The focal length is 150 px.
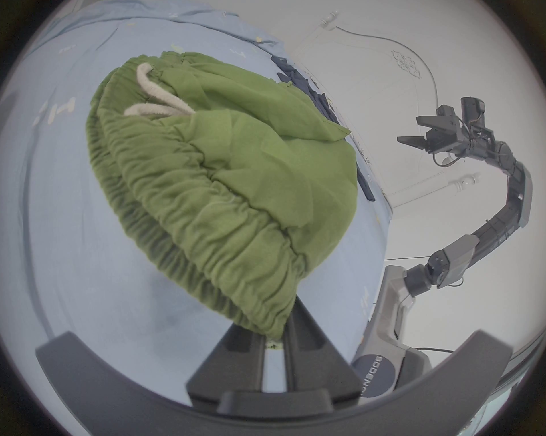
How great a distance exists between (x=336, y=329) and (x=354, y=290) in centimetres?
7.6

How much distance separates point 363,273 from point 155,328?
300mm

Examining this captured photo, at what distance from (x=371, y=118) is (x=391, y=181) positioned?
1.212 ft

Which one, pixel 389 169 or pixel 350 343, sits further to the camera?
pixel 389 169

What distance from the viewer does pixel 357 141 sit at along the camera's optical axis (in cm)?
71.6

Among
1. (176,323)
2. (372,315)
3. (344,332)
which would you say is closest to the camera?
(176,323)

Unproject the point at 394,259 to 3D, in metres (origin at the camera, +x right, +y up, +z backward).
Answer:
(0.404, -0.140, -0.395)

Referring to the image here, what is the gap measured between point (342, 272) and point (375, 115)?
0.895 m

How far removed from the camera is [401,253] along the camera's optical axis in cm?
40.0

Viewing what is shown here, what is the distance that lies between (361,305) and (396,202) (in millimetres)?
738

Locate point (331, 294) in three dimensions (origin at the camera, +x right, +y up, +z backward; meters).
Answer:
(0.070, -0.092, -0.159)

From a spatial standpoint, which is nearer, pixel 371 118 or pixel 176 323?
pixel 176 323

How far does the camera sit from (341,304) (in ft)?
0.546

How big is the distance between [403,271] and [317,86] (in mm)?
1091

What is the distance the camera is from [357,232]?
0.271m

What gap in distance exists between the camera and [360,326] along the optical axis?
18.1cm

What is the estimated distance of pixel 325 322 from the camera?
138 millimetres

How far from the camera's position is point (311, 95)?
46.9 cm

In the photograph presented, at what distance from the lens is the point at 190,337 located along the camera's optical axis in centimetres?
6.6

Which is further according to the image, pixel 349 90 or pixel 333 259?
pixel 349 90

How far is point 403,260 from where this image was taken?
1.211 ft

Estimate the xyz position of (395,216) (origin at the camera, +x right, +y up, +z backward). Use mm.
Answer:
(653, 6, -649)

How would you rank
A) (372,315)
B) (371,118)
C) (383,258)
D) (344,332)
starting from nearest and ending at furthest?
(344,332)
(372,315)
(383,258)
(371,118)
